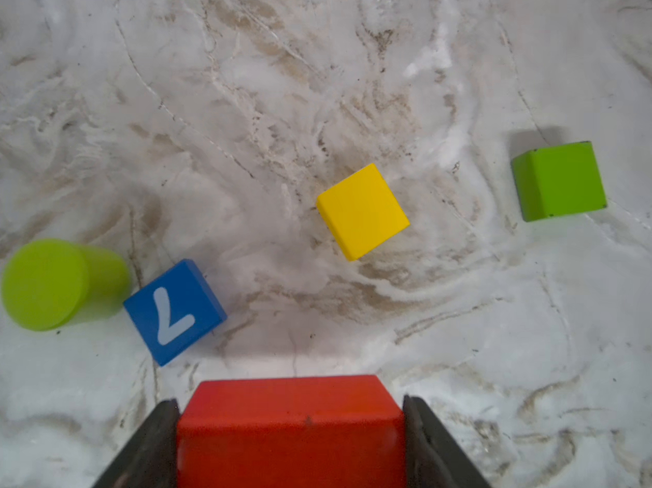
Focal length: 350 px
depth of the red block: 8 cm
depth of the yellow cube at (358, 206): 15 cm
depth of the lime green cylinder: 12 cm
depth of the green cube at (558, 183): 15 cm
